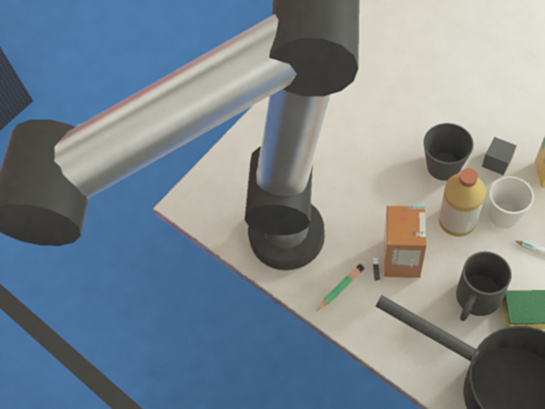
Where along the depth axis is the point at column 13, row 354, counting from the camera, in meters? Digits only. 2.20
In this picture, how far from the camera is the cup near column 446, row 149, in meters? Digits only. 1.43
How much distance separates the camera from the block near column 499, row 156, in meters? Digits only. 1.38
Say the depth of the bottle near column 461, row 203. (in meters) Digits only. 1.26
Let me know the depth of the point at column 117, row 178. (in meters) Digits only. 0.89
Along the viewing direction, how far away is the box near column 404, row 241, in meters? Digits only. 1.21
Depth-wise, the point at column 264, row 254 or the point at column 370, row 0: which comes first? point at column 264, row 254
